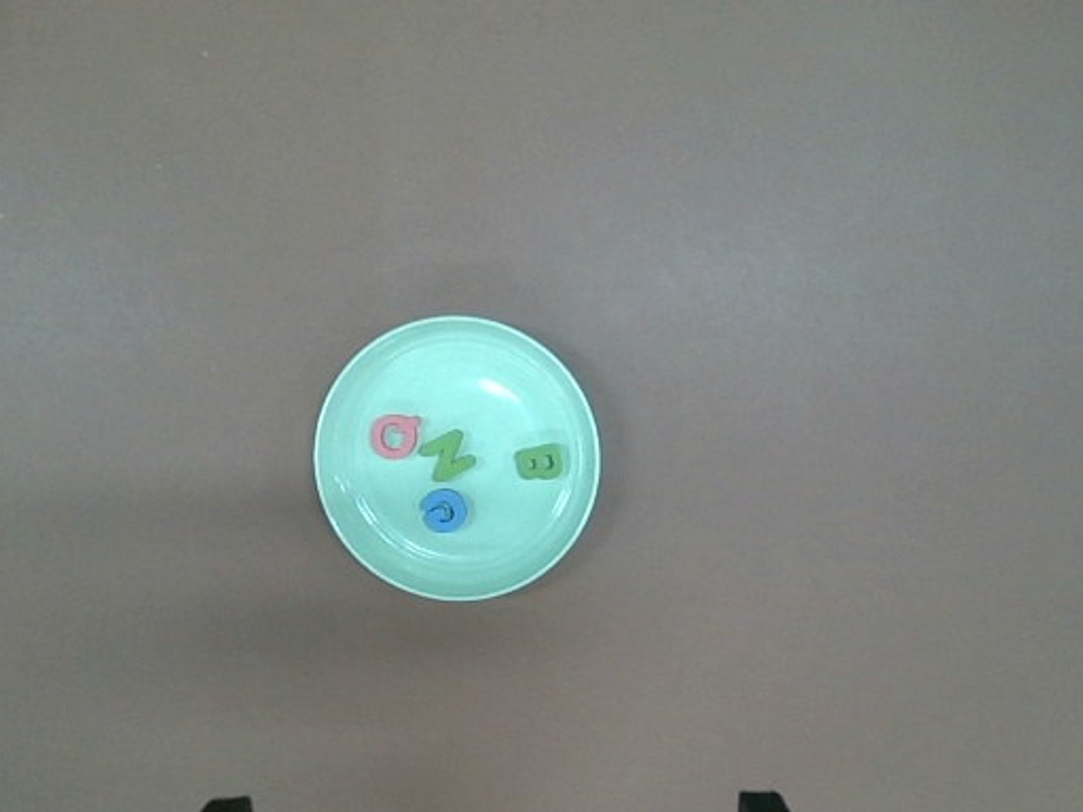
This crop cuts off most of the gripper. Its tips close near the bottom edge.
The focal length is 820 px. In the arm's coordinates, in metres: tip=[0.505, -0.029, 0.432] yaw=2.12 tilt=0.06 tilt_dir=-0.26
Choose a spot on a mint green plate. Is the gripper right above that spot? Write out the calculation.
Mint green plate: pixel (457, 459)
Spot straight below the gripper: (555, 500)
Gap right in the image ≈ -0.069 m
Gap up in the image ≈ 0.029 m
Image right, in the arm's axes = (cos(yaw), sin(yaw)) = (cos(2.12), sin(2.12)) = (-0.522, 0.853)
Image up, in the arm's axes = (-sin(yaw), cos(yaw)) = (-0.853, -0.522)
Move = gap right × image right + gap up × image up = -0.069 × (-0.522, 0.853) + 0.029 × (-0.853, -0.522) = (0.011, -0.074) m
New position = tip + move = (0.505, -0.029) + (0.011, -0.074) = (0.516, -0.103) m
Distance to move = √(0.011² + (-0.074)²) = 0.075 m
Lined up (within 0.02 m)? 0.075 ≥ 0.02, so no
